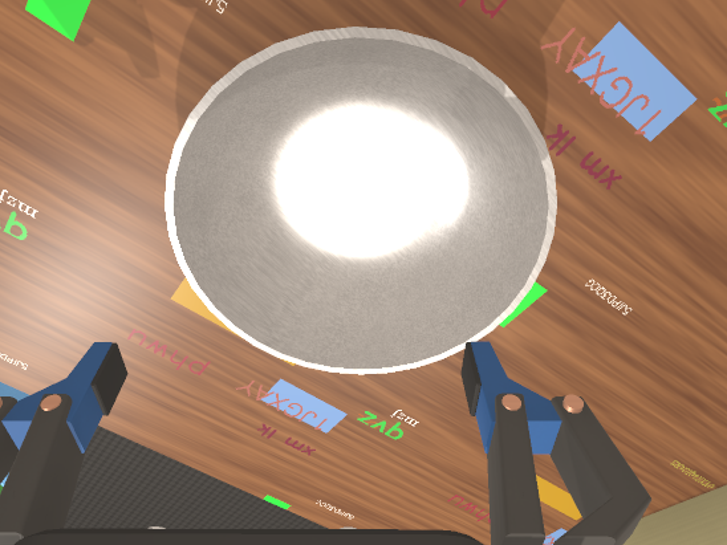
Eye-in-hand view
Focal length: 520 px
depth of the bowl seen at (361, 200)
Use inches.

9.0 in.

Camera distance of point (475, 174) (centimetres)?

21.1 cm.

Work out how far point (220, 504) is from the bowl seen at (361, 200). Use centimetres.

150.4 cm.

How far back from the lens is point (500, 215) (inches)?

8.3 in.

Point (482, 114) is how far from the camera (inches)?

7.3 in.

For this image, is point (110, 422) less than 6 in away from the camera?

No.

